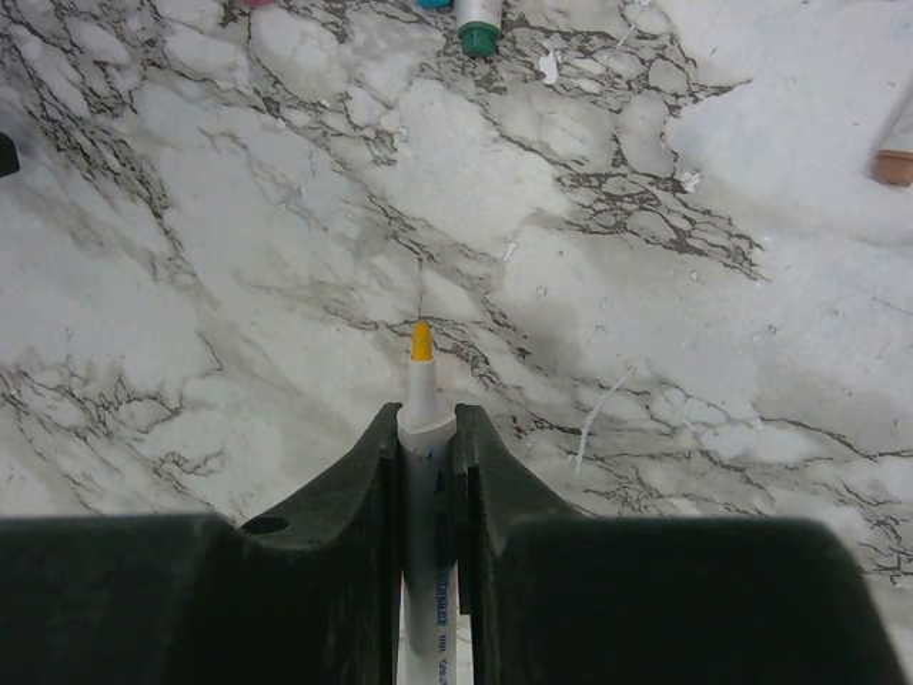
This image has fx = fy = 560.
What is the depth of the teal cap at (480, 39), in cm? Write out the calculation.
Actual size ≈ 1.1 cm
Edges: (461, 39), (497, 39)
Size in the image = 497 - 461 = 36 px
Depth = focal length * actual size / size in the image = 560 * 1.1 / 36 = 17.1 cm
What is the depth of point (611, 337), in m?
0.187
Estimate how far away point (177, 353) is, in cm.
21.9
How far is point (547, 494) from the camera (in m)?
0.088
